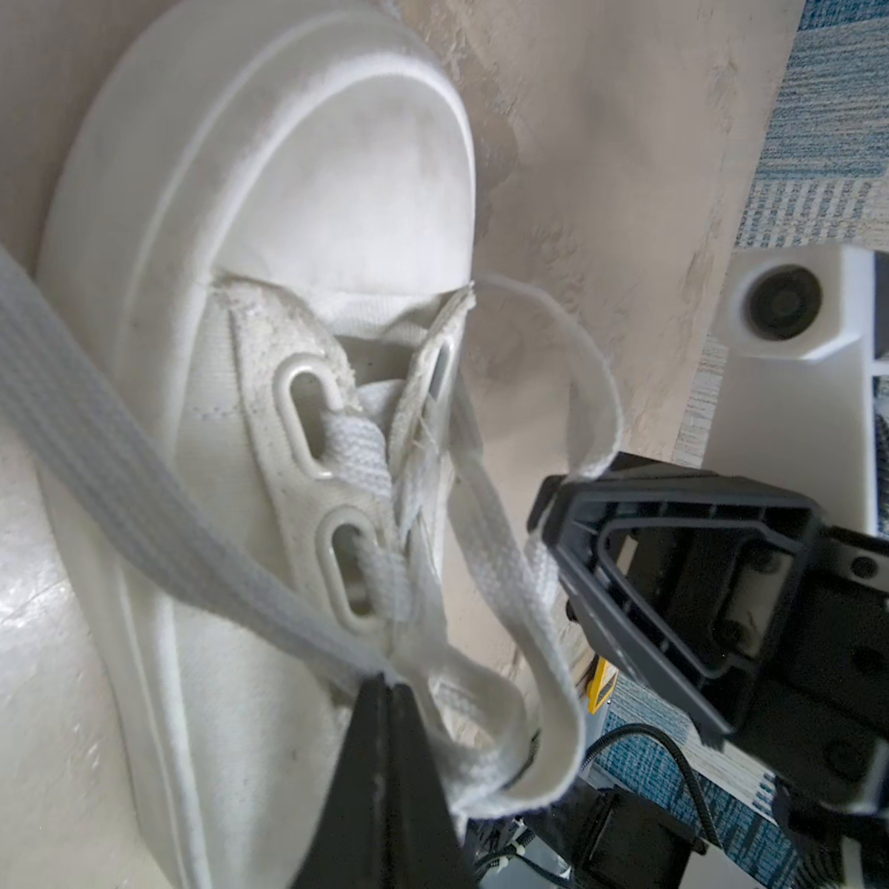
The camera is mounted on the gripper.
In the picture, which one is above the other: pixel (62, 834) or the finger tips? The finger tips appear above pixel (62, 834) in the picture.
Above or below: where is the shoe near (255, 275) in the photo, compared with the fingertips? The shoe near (255, 275) appears above the fingertips in the photo.
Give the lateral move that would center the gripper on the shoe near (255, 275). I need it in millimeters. Something like 21 millimeters to the left.
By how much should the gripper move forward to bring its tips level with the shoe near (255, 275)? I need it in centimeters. Close to 2.6 centimeters.
